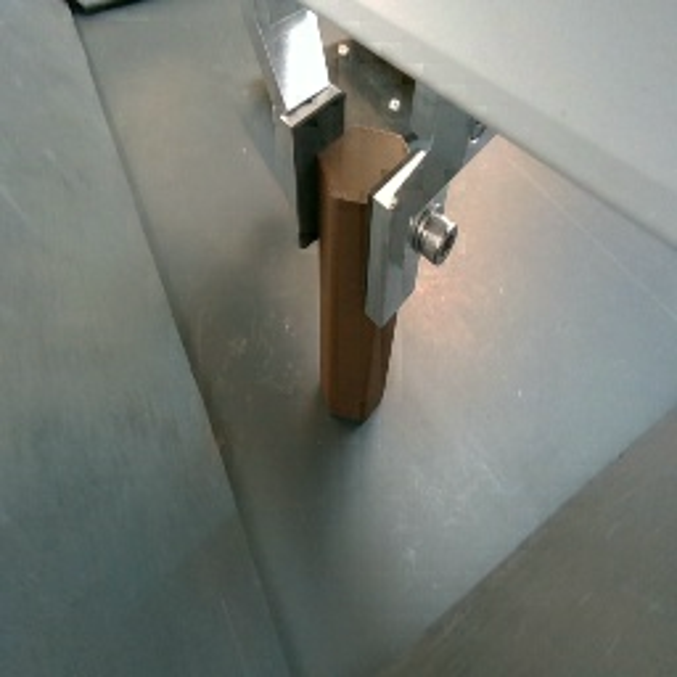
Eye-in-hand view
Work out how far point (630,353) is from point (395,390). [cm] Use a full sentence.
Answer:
The distance from point (630,353) to point (395,390) is 13.1 centimeters.
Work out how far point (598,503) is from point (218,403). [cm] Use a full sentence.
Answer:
The distance from point (598,503) to point (218,403) is 17.3 centimeters.
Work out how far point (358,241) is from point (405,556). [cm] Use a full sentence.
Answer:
The distance from point (358,241) to point (405,556) is 10.4 centimeters.
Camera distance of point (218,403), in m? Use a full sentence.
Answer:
The distance between the lens and point (218,403) is 0.208 meters.
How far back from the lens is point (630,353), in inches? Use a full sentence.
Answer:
Along the camera's viewing axis, point (630,353) is 8.7 inches out.
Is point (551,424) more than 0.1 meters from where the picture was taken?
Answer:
Yes
